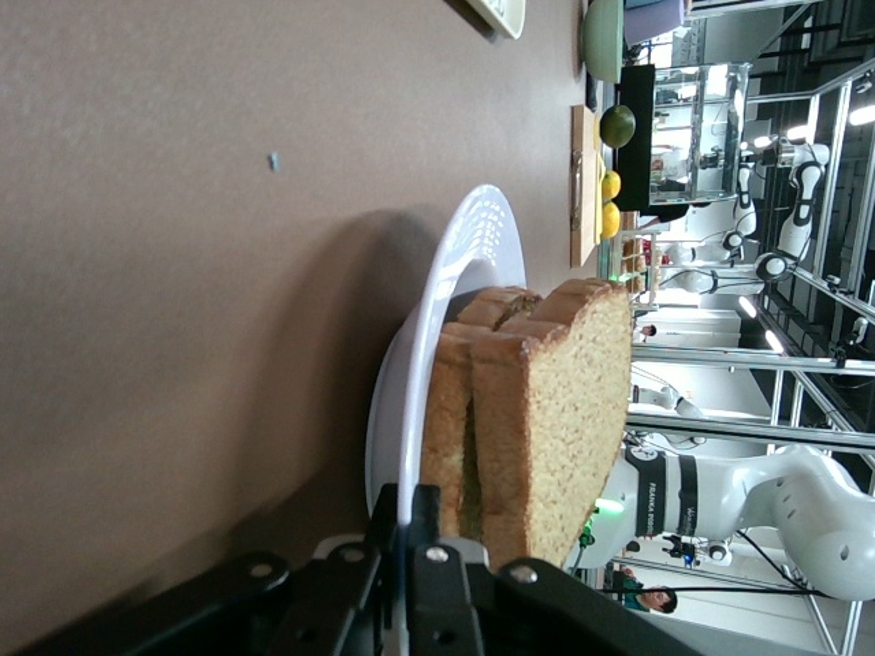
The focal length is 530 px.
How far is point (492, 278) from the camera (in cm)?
25.9
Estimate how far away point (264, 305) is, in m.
0.142
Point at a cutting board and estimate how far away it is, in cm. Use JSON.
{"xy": [588, 164], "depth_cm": 85.2}
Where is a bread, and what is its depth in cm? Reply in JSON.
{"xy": [551, 375], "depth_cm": 19.0}
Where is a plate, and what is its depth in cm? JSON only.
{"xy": [479, 256], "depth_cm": 22.9}
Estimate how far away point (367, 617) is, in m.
0.100
